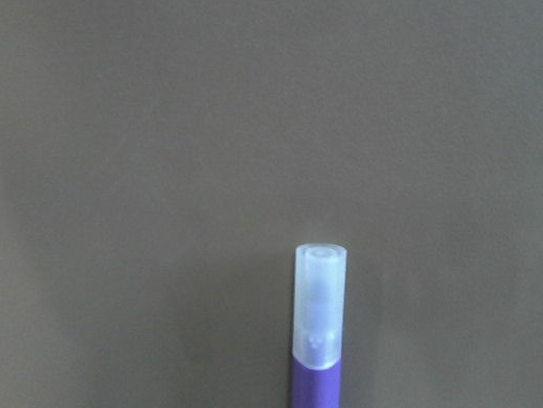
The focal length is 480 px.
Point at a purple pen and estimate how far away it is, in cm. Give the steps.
Pixel: (320, 262)
Edge pixels: (293, 337), (341, 339)
Size in the image = √((341 - 293)² + (339 - 337)²) = 48 px
Actual size ≈ 1.6 cm
Distance = focal length × actual size / size in the image = 480 × 1.6 / 48 = 16.0 cm
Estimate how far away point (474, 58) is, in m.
0.143
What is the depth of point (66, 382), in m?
0.164
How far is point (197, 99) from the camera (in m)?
0.144
